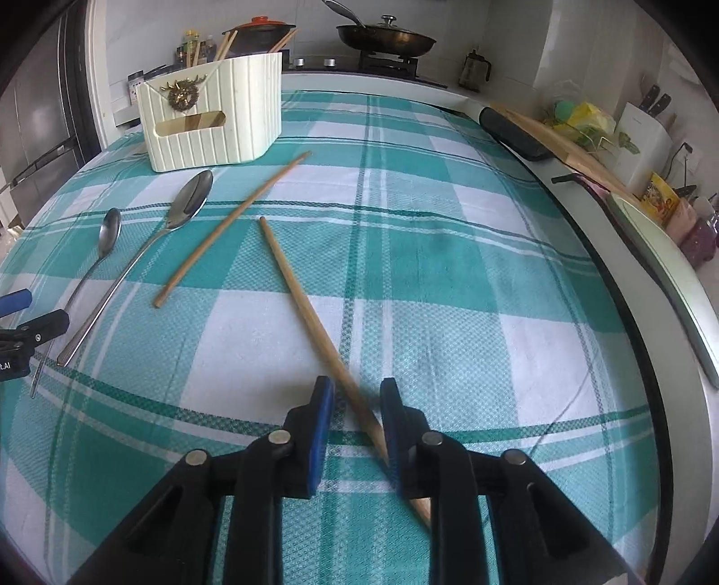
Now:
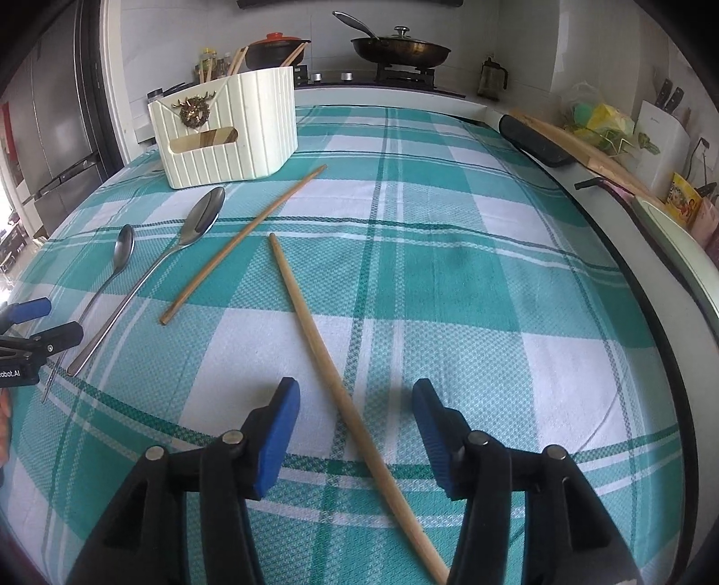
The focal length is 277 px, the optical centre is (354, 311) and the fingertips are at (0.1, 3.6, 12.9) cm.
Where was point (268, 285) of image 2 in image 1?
[260, 267]
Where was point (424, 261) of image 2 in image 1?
[408, 246]
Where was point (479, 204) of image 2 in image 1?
[459, 194]
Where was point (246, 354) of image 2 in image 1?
[244, 334]
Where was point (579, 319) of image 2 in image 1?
[553, 304]
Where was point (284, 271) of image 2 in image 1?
[276, 253]
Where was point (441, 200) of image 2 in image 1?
[423, 189]
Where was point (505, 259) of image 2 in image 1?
[484, 246]
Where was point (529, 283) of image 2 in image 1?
[506, 269]
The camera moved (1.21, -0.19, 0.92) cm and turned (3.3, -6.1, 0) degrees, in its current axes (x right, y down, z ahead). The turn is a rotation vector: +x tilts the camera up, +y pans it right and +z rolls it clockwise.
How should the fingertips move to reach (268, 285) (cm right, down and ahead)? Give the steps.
In image 1: (260, 267)
Lens distortion: small
Corrected for the turn = (260, 267) rotated by (-3.3, 6.1, 0) degrees = (292, 284)
Parallax in x = 292 - 268 = 24 px
Pixels from centre = 292 - 354 = -62 px
Depth = (focal length · move right - pixels from centre · move ahead) / parallax = (277 · 1.21 - (-62) · 0.92) / 24 = (335.17 - (-57.04)) / 24 = 392.21 / 24 = 16.3 cm
Right of the camera ≈ -5.3 cm
Down from the camera ≈ -1.6 cm
Offset = (right, down, depth) - fingertips = (-5.3, -1.6, 16.3) - (0.1, 3.6, 12.9) = (-5.4, -5.2, 3.4) cm
Is that point where the fingertips would close? no
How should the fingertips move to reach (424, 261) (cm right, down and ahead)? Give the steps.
In image 1: (408, 246)
Lens distortion: too large to triangulate
Estimated depth ≈ 18.1 cm
Right of the camera ≈ 4.8 cm
Down from the camera ≈ -3.4 cm
Offset = (right, down, depth) - fingertips = (4.8, -3.4, 18.1) - (0.1, 3.6, 12.9) = (4.7, -7.0, 5.2) cm
Is that point where the fingertips would close? no
